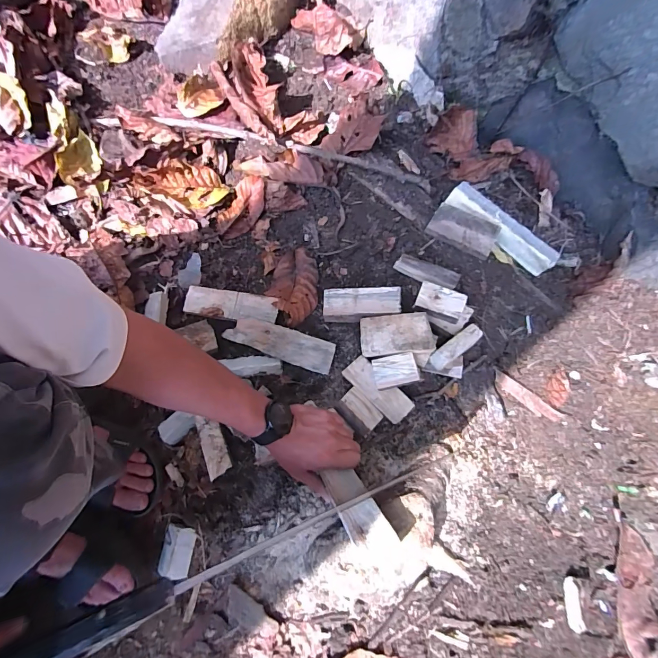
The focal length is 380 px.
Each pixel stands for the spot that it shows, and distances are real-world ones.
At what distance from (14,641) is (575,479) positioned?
0.69 meters

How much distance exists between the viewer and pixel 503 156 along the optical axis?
66.1 centimetres

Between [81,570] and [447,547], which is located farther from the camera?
[447,547]

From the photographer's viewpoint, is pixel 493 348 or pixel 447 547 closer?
pixel 447 547

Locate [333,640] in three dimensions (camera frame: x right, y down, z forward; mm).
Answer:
(3, 416, 494)

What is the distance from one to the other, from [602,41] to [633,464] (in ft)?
1.84

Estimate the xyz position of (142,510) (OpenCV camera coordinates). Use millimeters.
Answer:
(-269, 260, 503)

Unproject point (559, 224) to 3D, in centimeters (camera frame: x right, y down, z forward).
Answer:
(36.0, -16.5, 66.9)

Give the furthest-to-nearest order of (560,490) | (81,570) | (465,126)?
1. (465,126)
2. (560,490)
3. (81,570)

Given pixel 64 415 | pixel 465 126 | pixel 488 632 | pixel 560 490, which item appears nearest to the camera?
pixel 64 415

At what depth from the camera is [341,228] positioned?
66.9cm

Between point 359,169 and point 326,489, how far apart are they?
20.82 inches

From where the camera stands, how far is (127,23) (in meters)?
0.74

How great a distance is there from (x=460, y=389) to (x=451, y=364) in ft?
0.15

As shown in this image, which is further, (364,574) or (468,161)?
(468,161)

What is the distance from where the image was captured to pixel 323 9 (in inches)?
28.53

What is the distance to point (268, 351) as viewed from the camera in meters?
0.57

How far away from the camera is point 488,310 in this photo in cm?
63.9

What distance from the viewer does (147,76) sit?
72.4 cm

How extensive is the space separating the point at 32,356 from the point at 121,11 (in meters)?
0.87

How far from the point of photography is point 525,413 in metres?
0.60

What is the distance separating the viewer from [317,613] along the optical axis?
499 mm

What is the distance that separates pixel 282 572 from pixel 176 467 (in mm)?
211
